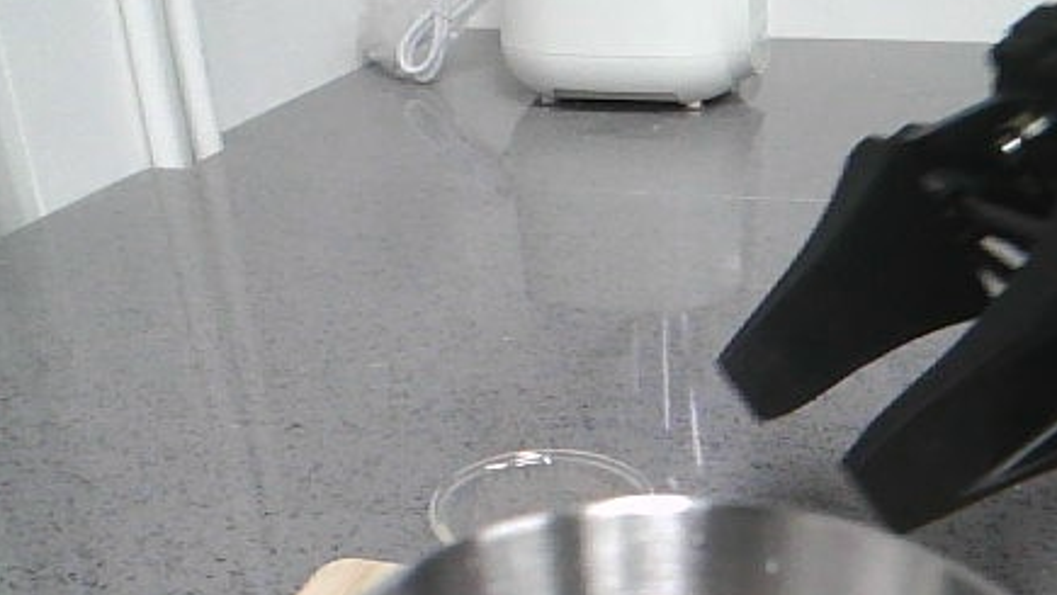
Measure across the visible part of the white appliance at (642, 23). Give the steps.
True size ≈ 20.9 cm
Opposite edges: (501, 23), (766, 23)
Apparent size = 766 - 501 = 265 px
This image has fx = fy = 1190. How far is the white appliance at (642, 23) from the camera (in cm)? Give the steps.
Depth = focal length × true size / apparent size = 1190 × 20.9 / 265 = 93.9 cm
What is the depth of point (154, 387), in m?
0.503
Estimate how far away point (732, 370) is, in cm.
29.4
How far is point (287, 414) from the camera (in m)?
0.483
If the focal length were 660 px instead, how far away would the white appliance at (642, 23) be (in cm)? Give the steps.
Depth = focal length × true size / apparent size = 660 × 20.9 / 265 = 52.1 cm
